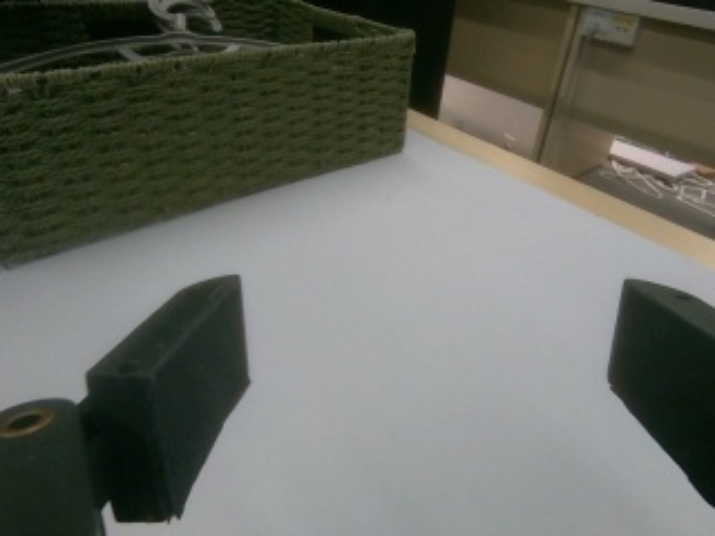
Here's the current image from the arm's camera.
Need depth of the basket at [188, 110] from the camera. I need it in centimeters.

~36.3 centimeters

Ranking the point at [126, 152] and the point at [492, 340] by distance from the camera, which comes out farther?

the point at [126, 152]

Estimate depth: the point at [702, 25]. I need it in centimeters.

~123.9 centimeters

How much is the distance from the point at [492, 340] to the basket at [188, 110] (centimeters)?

~27.1 centimeters

